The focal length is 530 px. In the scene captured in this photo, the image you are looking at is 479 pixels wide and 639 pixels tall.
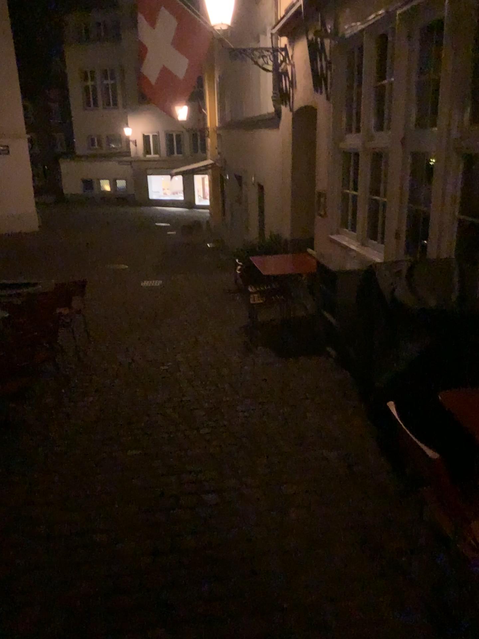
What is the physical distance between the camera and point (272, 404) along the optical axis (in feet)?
13.1

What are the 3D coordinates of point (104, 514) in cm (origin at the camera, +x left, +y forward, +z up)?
(67, 268, -102)

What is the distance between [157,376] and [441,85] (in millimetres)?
3164

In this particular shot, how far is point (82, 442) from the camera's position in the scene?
3.52 m

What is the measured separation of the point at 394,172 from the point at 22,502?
368 centimetres

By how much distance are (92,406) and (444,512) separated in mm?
3014

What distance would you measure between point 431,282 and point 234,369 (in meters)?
2.27

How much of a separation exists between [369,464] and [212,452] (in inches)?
37.5

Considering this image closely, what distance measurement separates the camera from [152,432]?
12.0ft

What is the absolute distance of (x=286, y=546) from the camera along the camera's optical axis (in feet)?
7.68

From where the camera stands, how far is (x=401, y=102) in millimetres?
4219

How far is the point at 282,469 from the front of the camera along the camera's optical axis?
3.03 m

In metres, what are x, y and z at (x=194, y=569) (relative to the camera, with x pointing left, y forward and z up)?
(0.18, 2.23, -1.08)

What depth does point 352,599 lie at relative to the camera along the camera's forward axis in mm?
2012

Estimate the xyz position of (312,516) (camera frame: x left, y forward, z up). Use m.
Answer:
(-0.35, 2.54, -0.98)

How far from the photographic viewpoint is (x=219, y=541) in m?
2.41

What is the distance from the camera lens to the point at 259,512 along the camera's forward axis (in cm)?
263
